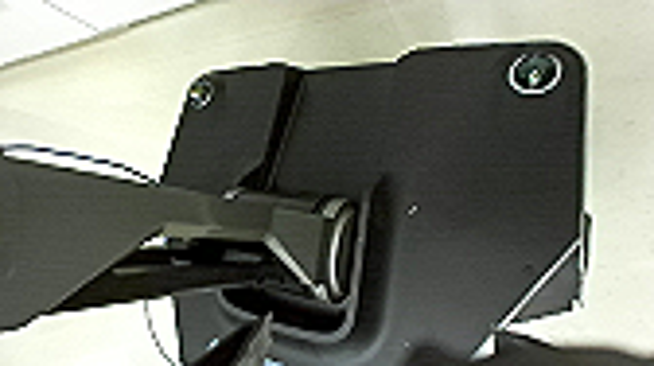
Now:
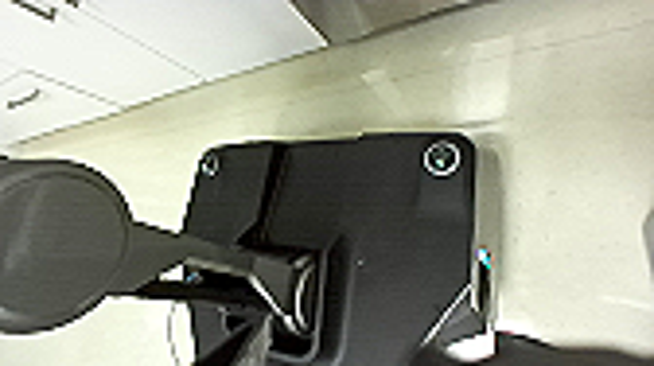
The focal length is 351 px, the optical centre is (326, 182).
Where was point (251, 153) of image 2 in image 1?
[256, 78]
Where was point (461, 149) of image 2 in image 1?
[562, 60]
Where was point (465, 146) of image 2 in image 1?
[568, 55]
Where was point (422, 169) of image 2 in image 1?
[506, 86]
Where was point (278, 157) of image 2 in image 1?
[291, 85]
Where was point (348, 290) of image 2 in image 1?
[395, 246]
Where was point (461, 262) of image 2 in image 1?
[566, 208]
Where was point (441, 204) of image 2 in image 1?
[533, 132]
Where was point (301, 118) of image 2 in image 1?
[313, 54]
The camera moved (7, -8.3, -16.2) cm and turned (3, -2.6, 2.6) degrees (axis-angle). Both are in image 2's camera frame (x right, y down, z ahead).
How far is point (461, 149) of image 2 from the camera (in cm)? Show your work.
In image 1: (562, 60)
Lens distortion: small
Without the rotation = (562, 60) rotated by (-3, 2.6, -2.6) degrees = (576, 66)
Shift in x = 576 - 461 = 115 px
Pixels from centre = 576 - 326 = 250 px
Depth = (focal length * move right - pixels from centre * move ahead) / shift = (351 * 7 - 250 * (-16.2)) / 115 = (2457 - (-4050)) / 115 = 6507 / 115 = 56.6 cm
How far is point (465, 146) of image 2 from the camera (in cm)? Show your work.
In image 1: (568, 55)
Lens distortion: small
Without the rotation = (568, 55) rotated by (-3, 2.6, -2.6) degrees = (582, 60)
Shift in x = 582 - 465 = 117 px
Pixels from centre = 582 - 326 = 256 px
Depth = (focal length * move right - pixels from centre * move ahead) / shift = (351 * 7 - 256 * (-16.2)) / 117 = (2457 - (-4147.2)) / 117 = 6604.2 / 117 = 56.4 cm
